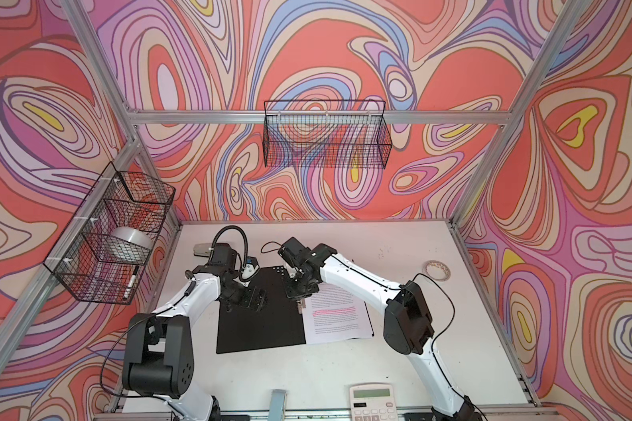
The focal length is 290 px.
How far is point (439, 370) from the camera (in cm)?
61.4
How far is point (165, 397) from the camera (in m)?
0.49
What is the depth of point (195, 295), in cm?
56.4
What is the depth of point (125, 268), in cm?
77.5
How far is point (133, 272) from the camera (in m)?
0.76
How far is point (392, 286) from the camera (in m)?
0.59
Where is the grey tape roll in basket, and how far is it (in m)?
(144, 240), 0.750 m
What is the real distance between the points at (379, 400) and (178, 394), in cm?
53.6
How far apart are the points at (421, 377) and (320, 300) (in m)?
0.42
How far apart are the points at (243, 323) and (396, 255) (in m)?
0.62
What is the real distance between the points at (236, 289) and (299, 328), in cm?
26.4
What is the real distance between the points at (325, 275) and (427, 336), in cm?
24.9
